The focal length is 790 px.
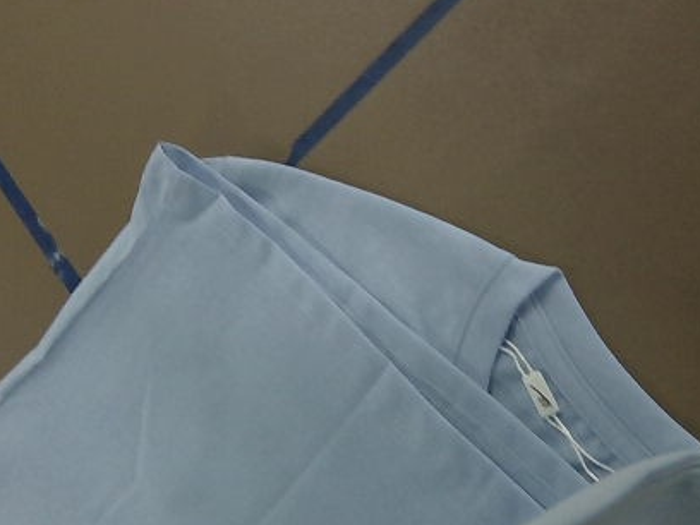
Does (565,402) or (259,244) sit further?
(259,244)

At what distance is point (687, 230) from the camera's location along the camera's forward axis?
0.319 meters

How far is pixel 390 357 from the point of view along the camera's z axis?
0.350 metres

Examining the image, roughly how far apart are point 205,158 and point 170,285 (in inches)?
2.65

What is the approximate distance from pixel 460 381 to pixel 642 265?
0.286 feet

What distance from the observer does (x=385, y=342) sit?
1.156 feet

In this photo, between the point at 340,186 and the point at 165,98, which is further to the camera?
the point at 165,98

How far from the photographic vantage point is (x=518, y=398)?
1.074ft

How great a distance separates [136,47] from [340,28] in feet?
0.399

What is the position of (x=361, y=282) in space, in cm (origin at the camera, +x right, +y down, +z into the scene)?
(0.5, 0.9, 36.4)

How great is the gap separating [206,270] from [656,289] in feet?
0.681

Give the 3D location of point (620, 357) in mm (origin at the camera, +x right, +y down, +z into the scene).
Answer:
(108, 38, 317)

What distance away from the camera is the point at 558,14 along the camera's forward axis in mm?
358

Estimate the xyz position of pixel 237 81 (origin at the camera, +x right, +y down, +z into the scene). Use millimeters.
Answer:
(-58, -92, 412)

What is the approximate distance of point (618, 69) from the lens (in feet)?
1.124

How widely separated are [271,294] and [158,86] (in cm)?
13.8

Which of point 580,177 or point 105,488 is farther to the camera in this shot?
point 105,488

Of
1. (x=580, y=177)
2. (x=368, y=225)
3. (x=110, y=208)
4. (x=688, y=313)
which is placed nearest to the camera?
(x=688, y=313)

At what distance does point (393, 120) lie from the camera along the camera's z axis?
0.376m

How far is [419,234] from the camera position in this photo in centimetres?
35.8

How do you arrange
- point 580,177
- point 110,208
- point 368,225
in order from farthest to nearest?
point 110,208 → point 368,225 → point 580,177

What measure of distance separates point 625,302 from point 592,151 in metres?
0.065

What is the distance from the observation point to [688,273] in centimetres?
31.5
